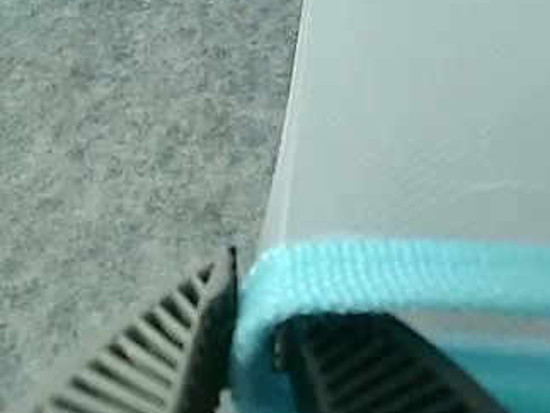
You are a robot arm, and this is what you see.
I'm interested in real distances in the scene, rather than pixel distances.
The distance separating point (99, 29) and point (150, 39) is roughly 2 centimeters.
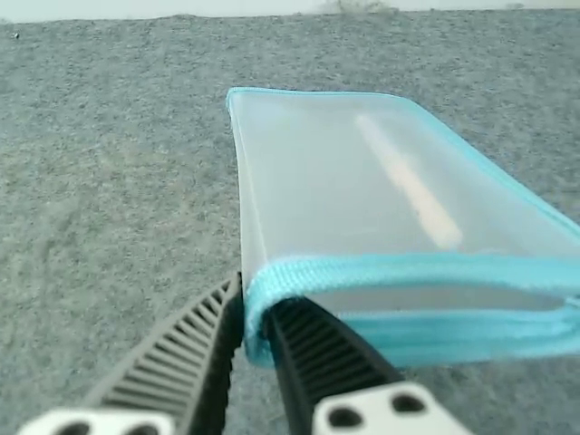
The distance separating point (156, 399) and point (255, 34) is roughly 29 centimeters.
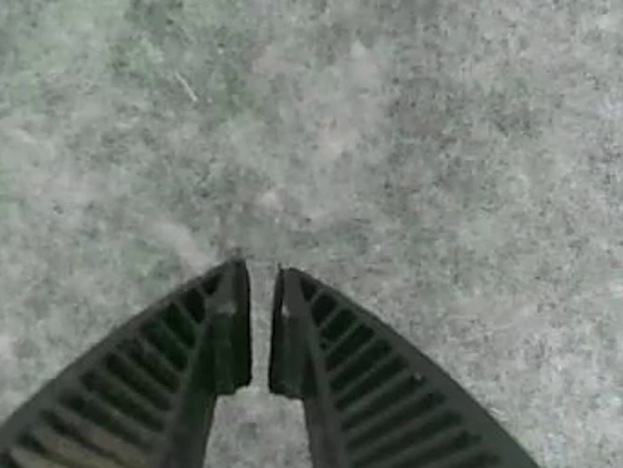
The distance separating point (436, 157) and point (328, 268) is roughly 3 centimeters.
